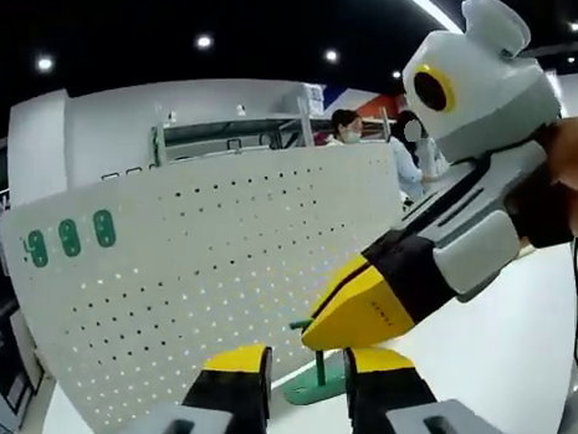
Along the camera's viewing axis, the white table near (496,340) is 31.1 centimetres out.
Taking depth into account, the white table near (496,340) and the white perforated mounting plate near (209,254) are 49.1 centimetres apart.
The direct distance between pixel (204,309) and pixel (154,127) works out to 266.8 centimetres.
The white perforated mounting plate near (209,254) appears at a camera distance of 33.2 centimetres.
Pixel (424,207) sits 12.6 centimetres from the camera.
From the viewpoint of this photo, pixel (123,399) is 24.8 centimetres away.
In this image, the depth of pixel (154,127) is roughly 239.5 centimetres.
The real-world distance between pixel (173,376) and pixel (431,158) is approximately 253.1 centimetres.
